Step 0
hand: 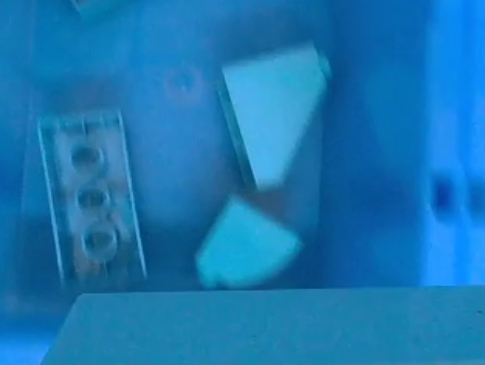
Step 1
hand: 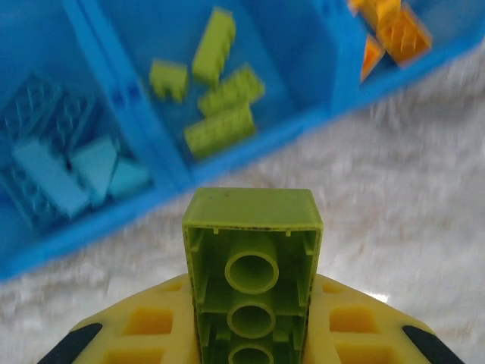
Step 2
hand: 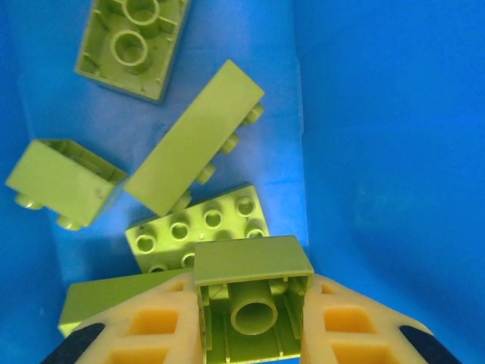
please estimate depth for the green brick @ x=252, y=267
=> About 8.3 centimetres.
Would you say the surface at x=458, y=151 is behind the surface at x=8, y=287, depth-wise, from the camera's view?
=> No.
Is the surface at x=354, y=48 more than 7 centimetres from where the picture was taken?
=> Yes.
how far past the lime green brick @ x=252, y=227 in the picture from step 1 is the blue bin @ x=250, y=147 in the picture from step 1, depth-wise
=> About 17.9 centimetres.
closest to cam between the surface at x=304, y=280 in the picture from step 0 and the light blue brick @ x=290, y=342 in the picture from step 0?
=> The light blue brick @ x=290, y=342 in the picture from step 0.
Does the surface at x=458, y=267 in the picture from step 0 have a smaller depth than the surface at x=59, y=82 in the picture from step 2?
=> No.
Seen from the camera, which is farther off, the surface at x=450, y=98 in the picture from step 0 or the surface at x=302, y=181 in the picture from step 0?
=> The surface at x=302, y=181 in the picture from step 0.
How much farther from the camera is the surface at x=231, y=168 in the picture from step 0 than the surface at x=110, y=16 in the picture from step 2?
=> 14.0 centimetres.
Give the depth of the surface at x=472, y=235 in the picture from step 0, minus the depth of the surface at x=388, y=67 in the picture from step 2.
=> 7.4 centimetres.
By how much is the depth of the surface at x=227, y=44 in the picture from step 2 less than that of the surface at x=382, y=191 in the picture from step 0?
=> 5.0 centimetres.
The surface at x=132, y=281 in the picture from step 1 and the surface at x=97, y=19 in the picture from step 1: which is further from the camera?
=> The surface at x=132, y=281 in the picture from step 1.
